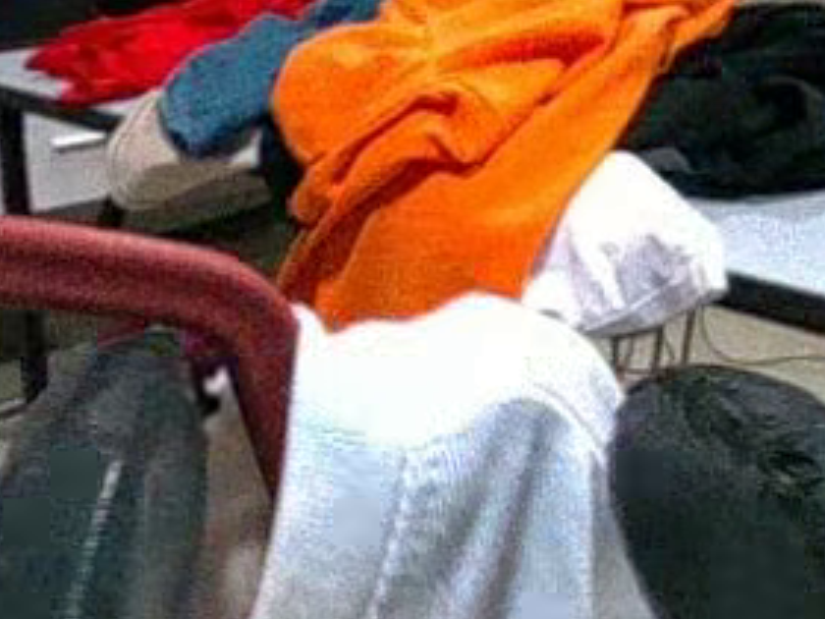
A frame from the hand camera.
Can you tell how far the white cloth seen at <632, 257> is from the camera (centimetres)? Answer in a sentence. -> From the viewpoint of this photo, the white cloth seen at <632, 257> is 61.1 centimetres away.
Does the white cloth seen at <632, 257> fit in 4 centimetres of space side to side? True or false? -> False.
